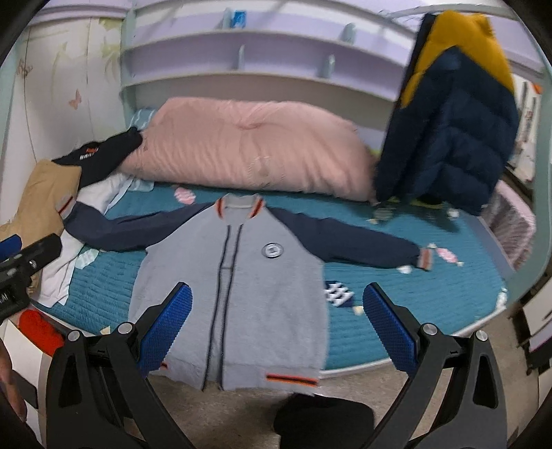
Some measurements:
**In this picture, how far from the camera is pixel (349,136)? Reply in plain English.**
Roughly 75.0 centimeters.

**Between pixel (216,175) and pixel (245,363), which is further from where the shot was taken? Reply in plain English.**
Pixel (216,175), I'd say.

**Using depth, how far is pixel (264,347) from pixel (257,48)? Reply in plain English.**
Best guess: 130.5 centimeters.

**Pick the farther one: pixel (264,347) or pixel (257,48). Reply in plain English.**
Pixel (257,48), by depth.

